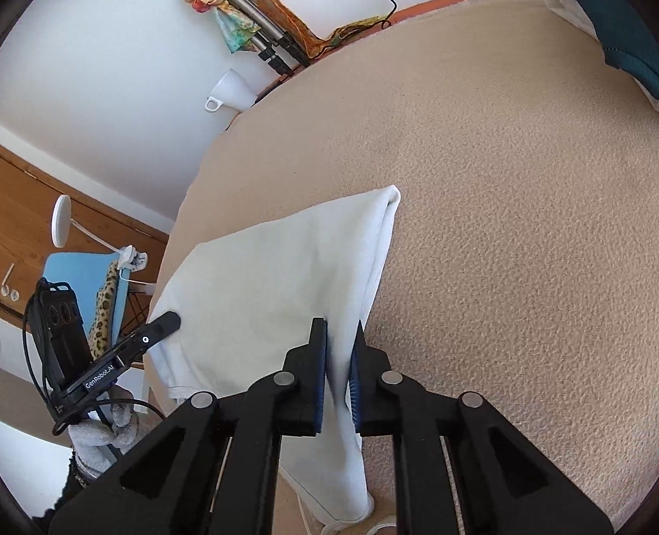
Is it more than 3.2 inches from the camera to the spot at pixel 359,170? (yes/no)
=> yes
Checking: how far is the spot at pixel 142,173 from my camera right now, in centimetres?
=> Estimated at 95.0 centimetres.
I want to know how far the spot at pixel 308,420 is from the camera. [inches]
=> Around 2.5 inches.
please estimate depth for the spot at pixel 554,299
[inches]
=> About 2.9 inches.
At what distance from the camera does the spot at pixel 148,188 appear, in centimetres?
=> The depth is 110.7 centimetres.
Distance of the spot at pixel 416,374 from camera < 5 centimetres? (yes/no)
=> no
